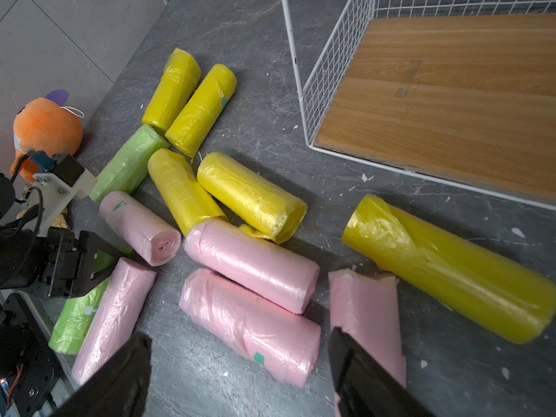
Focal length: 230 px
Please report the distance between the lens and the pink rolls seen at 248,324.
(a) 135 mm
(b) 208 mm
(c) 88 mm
b
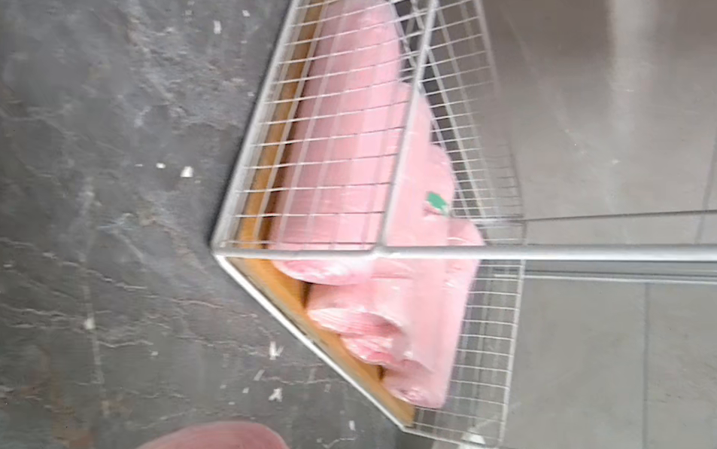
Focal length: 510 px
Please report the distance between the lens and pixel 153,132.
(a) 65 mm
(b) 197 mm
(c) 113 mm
b
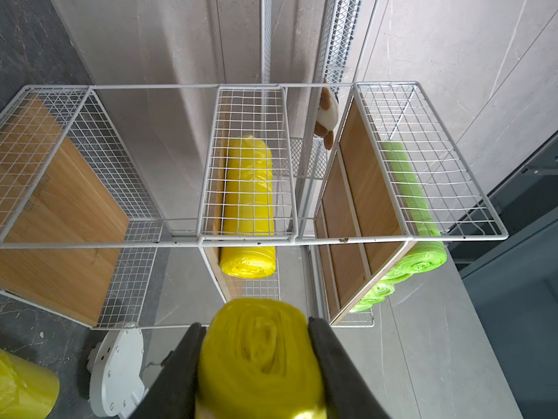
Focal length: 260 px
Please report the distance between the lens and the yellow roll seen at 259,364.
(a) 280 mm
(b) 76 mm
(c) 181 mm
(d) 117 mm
b
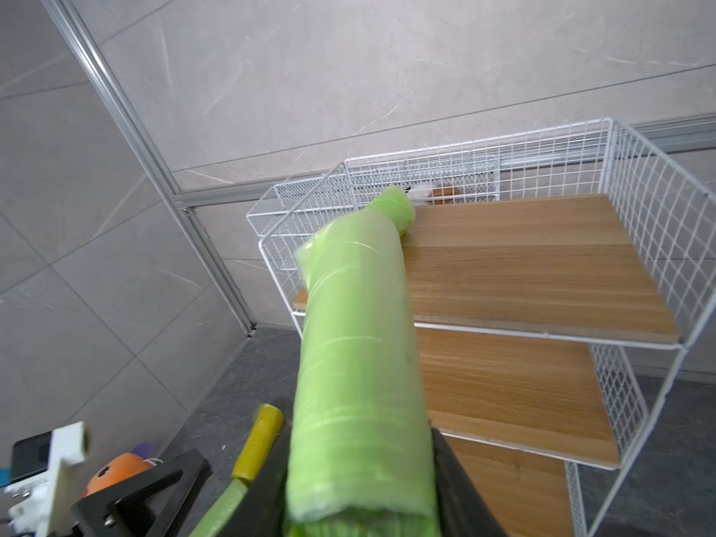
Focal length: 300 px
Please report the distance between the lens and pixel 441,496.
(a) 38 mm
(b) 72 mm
b
